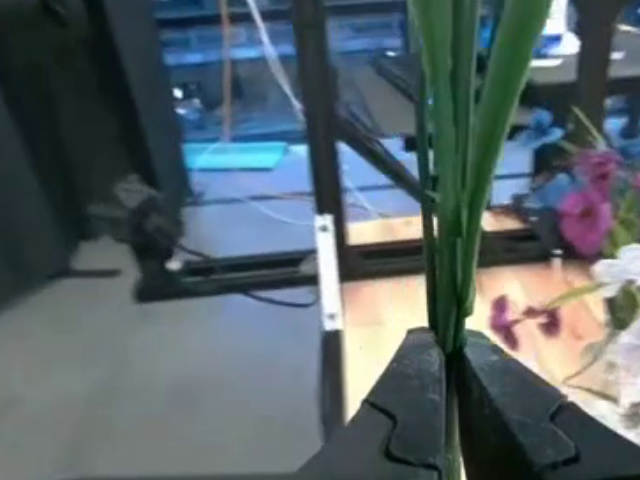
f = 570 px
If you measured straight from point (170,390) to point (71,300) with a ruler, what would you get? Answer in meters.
0.857
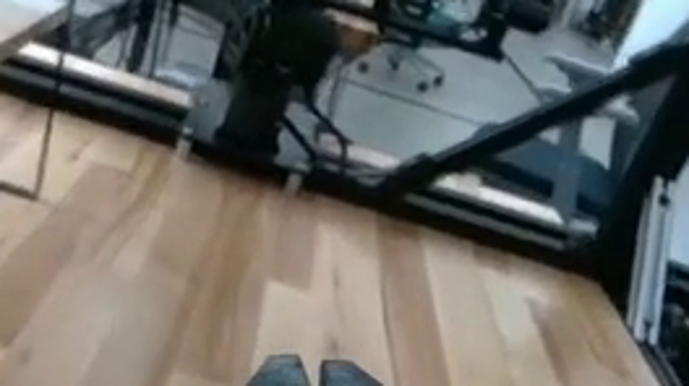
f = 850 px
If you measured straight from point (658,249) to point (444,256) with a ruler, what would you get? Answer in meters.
0.187
